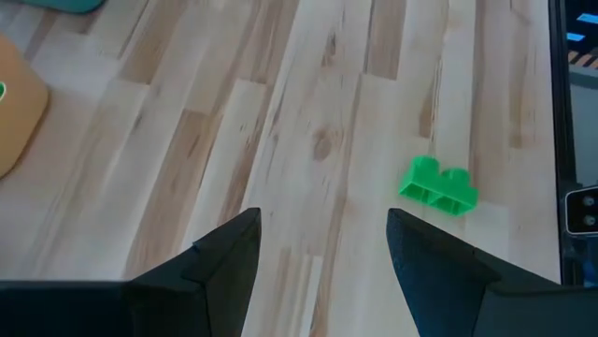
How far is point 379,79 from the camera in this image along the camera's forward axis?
344 millimetres

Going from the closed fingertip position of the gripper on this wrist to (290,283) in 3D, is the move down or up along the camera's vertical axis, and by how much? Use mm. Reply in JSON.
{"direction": "down", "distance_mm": 83}

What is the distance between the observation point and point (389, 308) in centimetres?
27.2

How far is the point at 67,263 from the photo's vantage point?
0.272m

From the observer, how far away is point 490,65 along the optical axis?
1.165 feet

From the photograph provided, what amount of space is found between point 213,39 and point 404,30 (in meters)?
0.228

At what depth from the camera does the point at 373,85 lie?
0.341m

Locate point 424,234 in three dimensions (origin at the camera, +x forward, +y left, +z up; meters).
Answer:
(0.083, -0.034, -0.017)

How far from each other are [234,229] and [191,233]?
0.221 m

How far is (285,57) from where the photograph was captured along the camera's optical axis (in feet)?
1.138

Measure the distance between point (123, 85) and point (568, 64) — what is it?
1.690ft

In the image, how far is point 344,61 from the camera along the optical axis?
1.145 ft

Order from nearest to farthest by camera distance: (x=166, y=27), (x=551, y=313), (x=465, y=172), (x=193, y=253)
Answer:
(x=551, y=313), (x=193, y=253), (x=465, y=172), (x=166, y=27)

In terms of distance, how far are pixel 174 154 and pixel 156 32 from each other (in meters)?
0.155

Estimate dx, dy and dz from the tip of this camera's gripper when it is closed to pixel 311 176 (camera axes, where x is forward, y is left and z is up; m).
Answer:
(0.197, 0.000, 0.014)

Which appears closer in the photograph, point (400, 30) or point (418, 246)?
point (418, 246)

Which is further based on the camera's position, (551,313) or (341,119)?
(341,119)

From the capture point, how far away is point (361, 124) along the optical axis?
325 mm

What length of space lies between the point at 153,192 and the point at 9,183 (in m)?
0.138

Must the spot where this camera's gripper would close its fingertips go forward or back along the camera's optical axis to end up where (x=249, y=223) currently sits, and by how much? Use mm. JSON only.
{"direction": "back", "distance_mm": 20}

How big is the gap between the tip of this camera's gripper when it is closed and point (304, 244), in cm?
18.3

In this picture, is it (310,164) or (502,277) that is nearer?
(502,277)

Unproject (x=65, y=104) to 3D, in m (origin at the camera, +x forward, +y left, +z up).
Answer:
(0.317, 0.250, 0.071)

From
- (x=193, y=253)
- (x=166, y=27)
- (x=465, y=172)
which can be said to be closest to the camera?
(x=193, y=253)

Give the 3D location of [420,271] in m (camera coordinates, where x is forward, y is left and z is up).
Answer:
(0.083, -0.033, -0.028)

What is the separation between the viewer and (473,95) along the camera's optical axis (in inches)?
13.47

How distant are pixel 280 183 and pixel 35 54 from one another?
309mm
